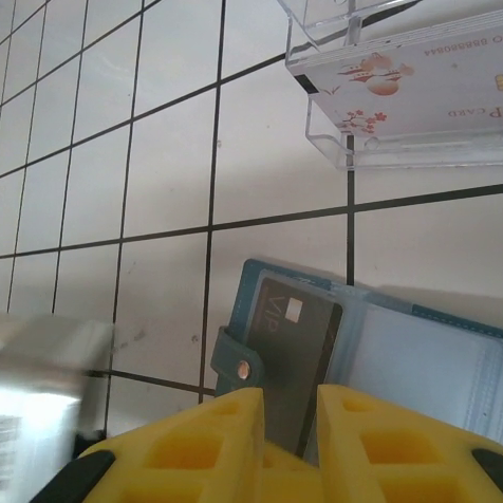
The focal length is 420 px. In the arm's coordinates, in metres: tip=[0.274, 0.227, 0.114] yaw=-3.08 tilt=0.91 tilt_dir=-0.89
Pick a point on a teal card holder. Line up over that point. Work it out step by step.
Teal card holder: at (425, 360)
Going straight down, the gripper lands at: (426, 381)
Offset right in the image ≈ 0.000 m
Offset up in the image ≈ 0.008 m
Image right, in the arm's axes = (cos(yaw), sin(yaw)) = (cos(-3.08), sin(-3.08)) = (-0.998, -0.062)
Image up, in the arm's axes = (-sin(yaw), cos(yaw)) = (0.062, -0.998)
Move = offset right × image right + offset up × image up = 0.000 × (-0.998, -0.062) + 0.008 × (0.062, -0.998) = (0.000, -0.008) m
Goal = tip + move = (0.274, 0.227) + (0.000, -0.008) = (0.274, 0.219) m
Distance to move = √(0.000² + (-0.008)²) = 0.008 m
Already lined up (within 0.02 m)? 0.008 < 0.02, so yes
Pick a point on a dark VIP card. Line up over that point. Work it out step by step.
Dark VIP card: at (298, 339)
Going straight down, the gripper lands at: (426, 381)
Offset right in the image ≈ -0.061 m
Offset up in the image ≈ 0.019 m
Image right, in the arm's axes = (cos(yaw), sin(yaw)) = (cos(-3.08), sin(-3.08)) = (-0.998, -0.062)
Image up, in the arm's axes = (-sin(yaw), cos(yaw)) = (0.062, -0.998)
Move = offset right × image right + offset up × image up = -0.061 × (-0.998, -0.062) + 0.019 × (0.062, -0.998) = (0.062, -0.015) m
Goal = tip + move = (0.274, 0.227) + (0.062, -0.015) = (0.336, 0.212) m
Distance to move = √(0.062² + (-0.015)²) = 0.064 m
Already lined up (within 0.02 m)? 0.064 ≥ 0.02, so no
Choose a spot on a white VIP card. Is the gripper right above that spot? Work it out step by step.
White VIP card: at (430, 86)
Going straight down, the gripper lands at: (426, 381)
Offset right in the image ≈ 0.021 m
Offset up in the image ≈ 0.107 m
Image right, in the arm's axes = (cos(yaw), sin(yaw)) = (cos(-3.08), sin(-3.08)) = (-0.998, -0.062)
Image up, in the arm's axes = (-sin(yaw), cos(yaw)) = (0.062, -0.998)
Move = offset right × image right + offset up × image up = 0.021 × (-0.998, -0.062) + 0.107 × (0.062, -0.998) = (-0.014, -0.108) m
Goal = tip + move = (0.274, 0.227) + (-0.014, -0.108) = (0.260, 0.119) m
Distance to move = √((-0.014)² + (-0.108)²) = 0.109 m
Lined up (within 0.02 m)? 0.109 ≥ 0.02, so no
